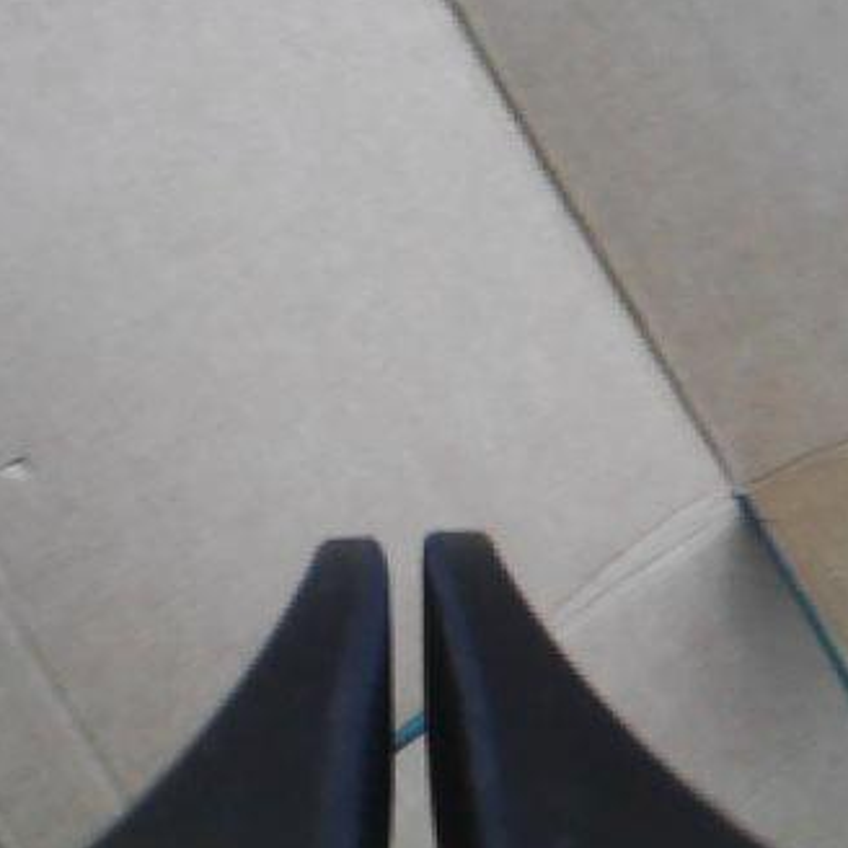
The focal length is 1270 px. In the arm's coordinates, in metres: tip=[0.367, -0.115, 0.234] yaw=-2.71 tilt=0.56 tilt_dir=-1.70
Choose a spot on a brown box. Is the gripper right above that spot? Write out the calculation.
Brown box: pixel (223, 125)
Going straight down, the gripper lands at: (169, 524)
Offset right in the image ≈ 0.013 m
Offset up in the image ≈ 0.085 m
Image right, in the arm's axes = (cos(yaw), sin(yaw)) = (cos(-2.71), sin(-2.71)) = (-0.908, -0.418)
Image up, in the arm's axes = (-sin(yaw), cos(yaw)) = (0.418, -0.908)
Move = offset right · image right + offset up · image up = 0.013 · (-0.908, -0.418) + 0.085 · (0.418, -0.908) = (0.024, -0.083) m
Goal = tip + move = (0.367, -0.115) + (0.024, -0.083) = (0.391, -0.198) m
Distance to move = √(0.024² + (-0.083)²) = 0.086 m
Lined up (within 0.02 m)? 0.086 ≥ 0.02, so no
